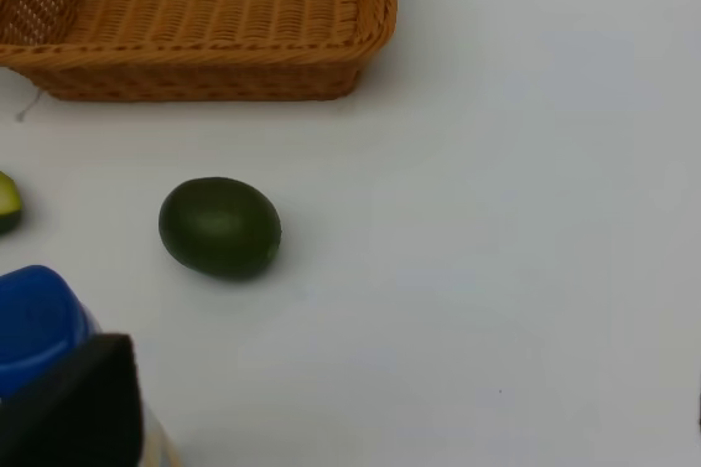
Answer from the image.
The green fruit at (218, 224) is positioned to the gripper's left.
The depth of the green fruit at (218, 224) is 0.427 m.
